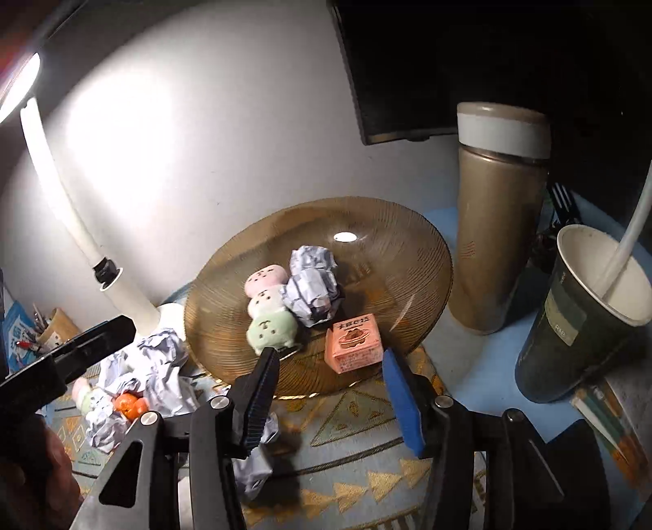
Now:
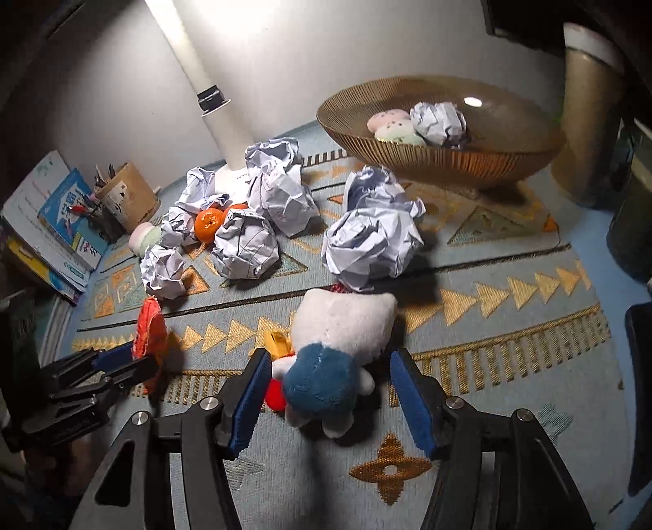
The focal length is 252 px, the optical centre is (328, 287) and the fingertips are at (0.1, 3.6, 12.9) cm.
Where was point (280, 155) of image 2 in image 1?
[164, 349]
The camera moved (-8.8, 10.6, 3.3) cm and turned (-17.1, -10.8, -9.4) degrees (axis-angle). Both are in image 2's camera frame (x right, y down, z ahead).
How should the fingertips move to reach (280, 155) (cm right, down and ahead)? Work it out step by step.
In image 1: (164, 349)
Lens distortion: too large to triangulate
Depth ≈ 23.5 cm
Right of the camera ≈ -5.1 cm
Down from the camera ≈ -13.8 cm
From the fingertips = (right, down, depth) − fingertips = (-5.1, -13.8, 23.5) − (0.1, 3.6, 12.9) = (-5.2, -17.4, 10.6) cm
If I closed now, would that point be between the fingertips? no
